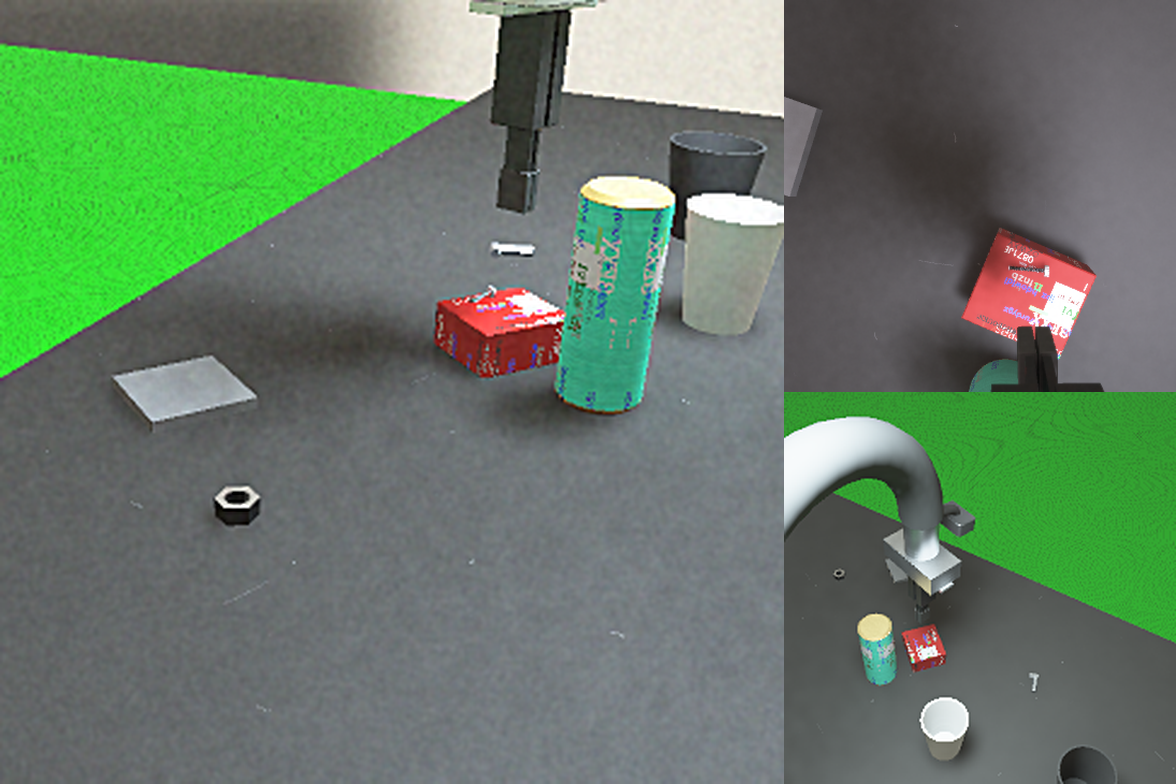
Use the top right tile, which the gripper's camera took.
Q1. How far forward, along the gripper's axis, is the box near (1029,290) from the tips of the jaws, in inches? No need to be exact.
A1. Approx. 3 in

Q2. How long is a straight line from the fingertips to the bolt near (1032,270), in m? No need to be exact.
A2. Approx. 0.07 m

